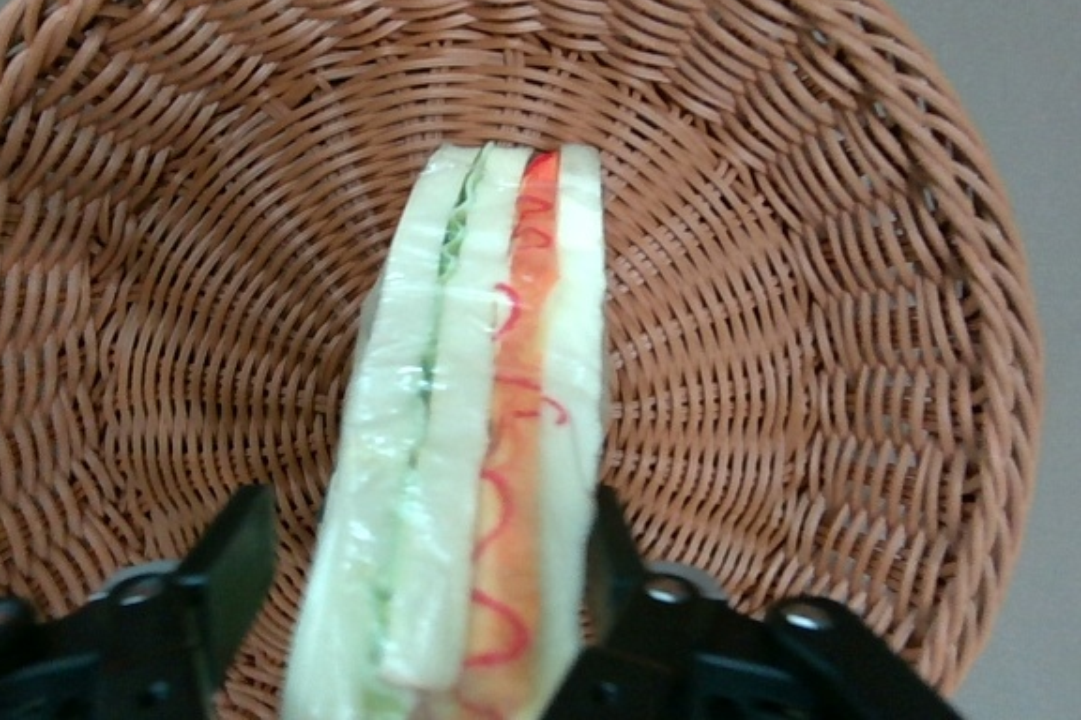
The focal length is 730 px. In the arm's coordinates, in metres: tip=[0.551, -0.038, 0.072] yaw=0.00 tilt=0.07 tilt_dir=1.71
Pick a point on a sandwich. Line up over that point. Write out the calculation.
Sandwich: pixel (426, 548)
Spot straight below the gripper: (431, 512)
Offset right in the image ≈ 0.002 m
Offset up in the image ≈ 0.011 m, ignoring height (the point only appears below the landing spot because of the viewpoint)
Image right, in the arm's axes = (cos(yaw), sin(yaw)) = (cos(0.00), sin(0.00)) = (1.000, 0.000)
Image up, in the arm's axes = (-sin(yaw), cos(yaw)) = (0.000, 1.000)
Move = offset right × image right + offset up × image up = 0.002 × (1.000, 0.000) + 0.011 × (0.000, 1.000) = (0.002, 0.011) m
Target = tip + move = (0.551, -0.038) + (0.002, 0.011) = (0.553, -0.027) m
Length of the move = √(0.002² + 0.011²) = 0.011 m
Lined up already (within 0.02 m)? 0.011 < 0.02, so yes
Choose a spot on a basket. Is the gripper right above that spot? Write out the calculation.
Basket: pixel (162, 197)
Spot straight below the gripper: (431, 512)
Offset right in the image ≈ -0.085 m
Offset up in the image ≈ 0.072 m
Image right, in the arm's axes = (cos(yaw), sin(yaw)) = (cos(0.00), sin(0.00)) = (1.000, 0.000)
Image up, in the arm's axes = (-sin(yaw), cos(yaw)) = (0.000, 1.000)
Move = offset right × image right + offset up × image up = -0.085 × (1.000, 0.000) + 0.072 × (0.000, 1.000) = (-0.085, 0.072) m
Target = tip + move = (0.551, -0.038) + (-0.085, 0.072) = (0.466, 0.034) m
Length of the move = √((-0.085)² + 0.072²) = 0.111 m
Lined up (within 0.02 m)? 0.111 ≥ 0.02, so no
